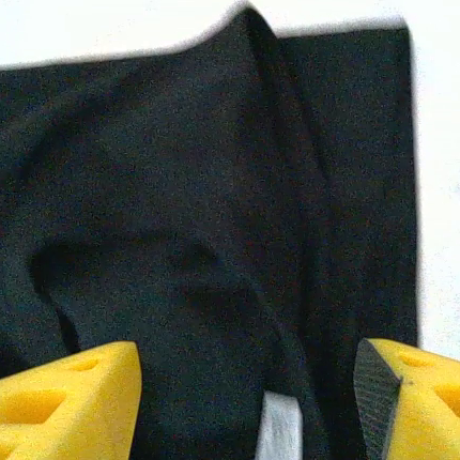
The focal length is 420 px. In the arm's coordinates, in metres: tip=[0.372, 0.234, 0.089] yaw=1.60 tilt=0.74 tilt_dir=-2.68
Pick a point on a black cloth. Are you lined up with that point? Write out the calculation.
Black cloth: at (175, 192)
Going straight down, the gripper lands at: (311, 333)
Error right in the picture ≈ -0.046 m
Error up in the picture ≈ 0.053 m
Picture right, in the arm's axes = (cos(yaw), sin(yaw)) = (cos(1.60), sin(1.60)) = (-0.029, 1.000)
Picture up, in the arm's axes = (-sin(yaw), cos(yaw)) = (-1.000, -0.029)
Move = error right × picture right + error up × picture up = -0.046 × (-0.029, 1.000) + 0.053 × (-1.000, -0.029) = (-0.052, -0.048) m
New position = tip + move = (0.372, 0.234) + (-0.052, -0.048) = (0.320, 0.186) m
Distance to move = √((-0.052)² + (-0.048)²) = 0.071 m
Lined up (within 0.02 m)? 0.071 ≥ 0.02, so no
